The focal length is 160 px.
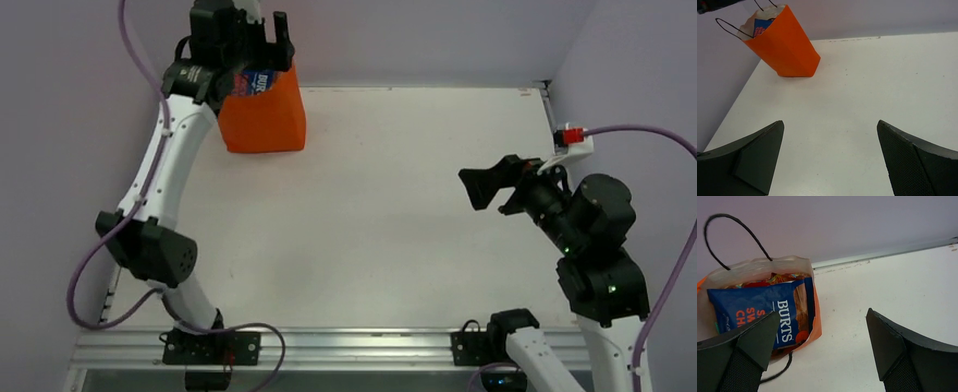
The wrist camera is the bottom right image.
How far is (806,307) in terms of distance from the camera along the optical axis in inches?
12.14

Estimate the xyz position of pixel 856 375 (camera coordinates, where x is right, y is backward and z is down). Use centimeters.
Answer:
(7.8, -46.6, 23.6)

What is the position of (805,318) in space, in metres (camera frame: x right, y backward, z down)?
(-0.047, -0.307, 0.045)

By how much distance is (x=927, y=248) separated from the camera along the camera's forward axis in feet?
2.209

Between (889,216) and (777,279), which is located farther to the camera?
(889,216)

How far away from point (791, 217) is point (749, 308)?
247 mm

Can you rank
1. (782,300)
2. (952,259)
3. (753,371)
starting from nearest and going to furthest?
(753,371) → (782,300) → (952,259)

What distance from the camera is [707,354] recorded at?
0.066 m

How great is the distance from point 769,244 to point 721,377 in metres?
0.436

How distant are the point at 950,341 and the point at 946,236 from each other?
17.88 inches

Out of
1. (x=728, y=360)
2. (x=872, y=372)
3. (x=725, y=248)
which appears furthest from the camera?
(x=872, y=372)

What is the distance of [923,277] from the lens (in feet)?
2.011

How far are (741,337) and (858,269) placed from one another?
542mm

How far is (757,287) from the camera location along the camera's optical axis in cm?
29.0

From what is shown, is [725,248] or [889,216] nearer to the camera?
[725,248]

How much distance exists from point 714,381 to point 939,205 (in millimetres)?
666

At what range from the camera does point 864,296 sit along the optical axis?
1.831 feet

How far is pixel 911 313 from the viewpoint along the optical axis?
0.554 meters

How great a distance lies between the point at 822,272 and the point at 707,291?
364 mm

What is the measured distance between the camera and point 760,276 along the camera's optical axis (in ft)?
0.978

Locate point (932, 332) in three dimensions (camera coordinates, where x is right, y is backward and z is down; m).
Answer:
(0.351, -0.536, 0.128)

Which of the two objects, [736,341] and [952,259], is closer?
[736,341]

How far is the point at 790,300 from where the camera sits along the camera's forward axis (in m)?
0.302
